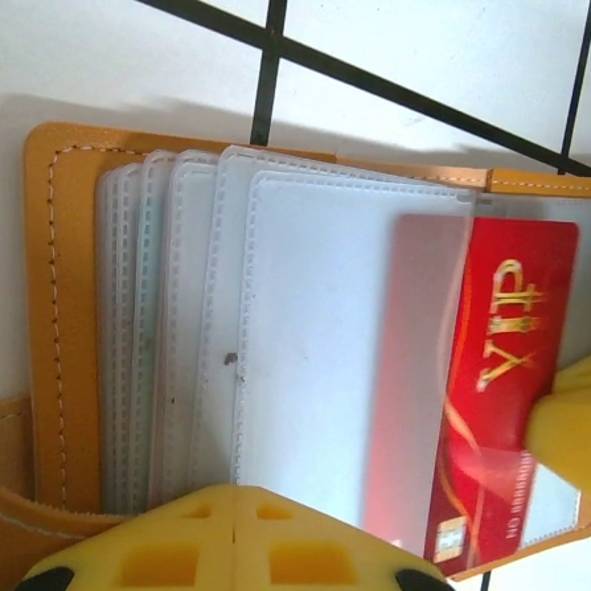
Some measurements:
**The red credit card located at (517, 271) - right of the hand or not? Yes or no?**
Yes.

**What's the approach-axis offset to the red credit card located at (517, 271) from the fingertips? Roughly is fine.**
Still 4 cm.

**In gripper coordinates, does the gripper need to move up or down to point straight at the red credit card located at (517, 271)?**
You'd move up.

